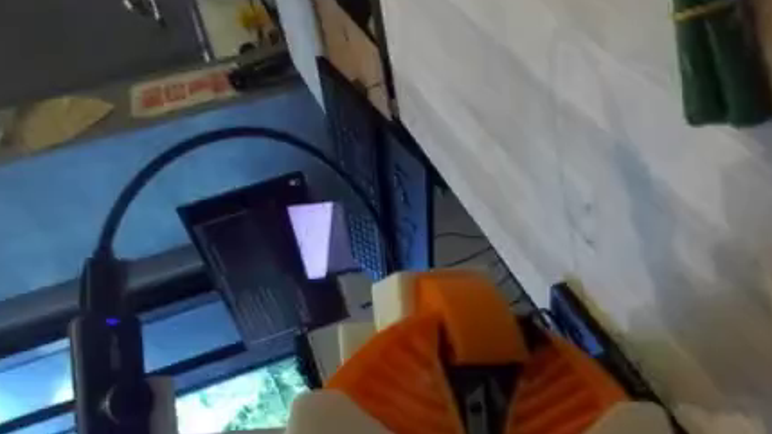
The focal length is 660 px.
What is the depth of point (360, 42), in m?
1.447
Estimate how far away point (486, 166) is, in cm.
59.7
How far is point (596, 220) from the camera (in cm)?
42.8
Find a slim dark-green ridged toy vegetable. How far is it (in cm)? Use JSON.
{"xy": [718, 56], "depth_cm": 24.9}
